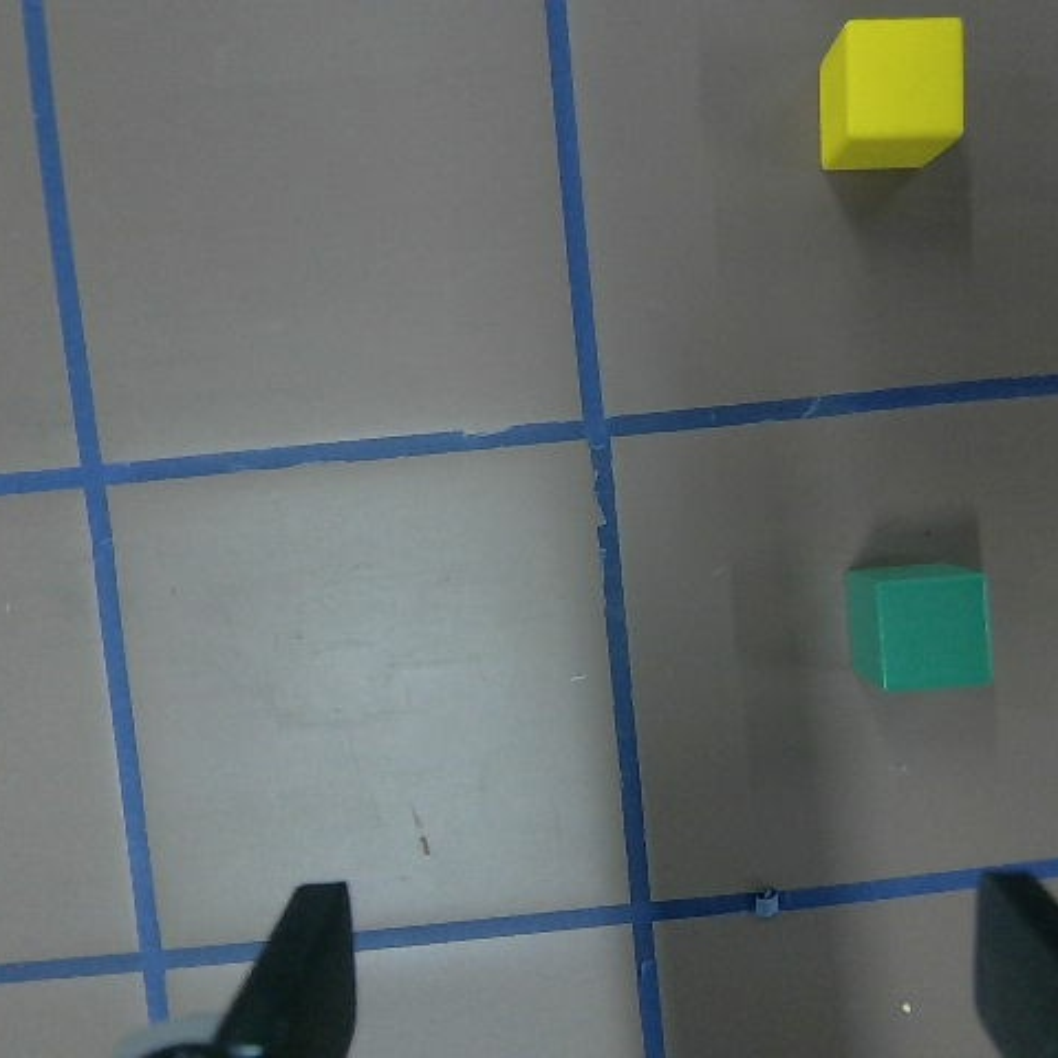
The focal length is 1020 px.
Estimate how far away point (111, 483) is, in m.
0.481
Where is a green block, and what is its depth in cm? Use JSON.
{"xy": [920, 627], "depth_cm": 44.3}
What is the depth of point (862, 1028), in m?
0.507
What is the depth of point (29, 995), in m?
0.498
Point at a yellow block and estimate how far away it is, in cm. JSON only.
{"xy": [891, 71], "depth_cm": 42.5}
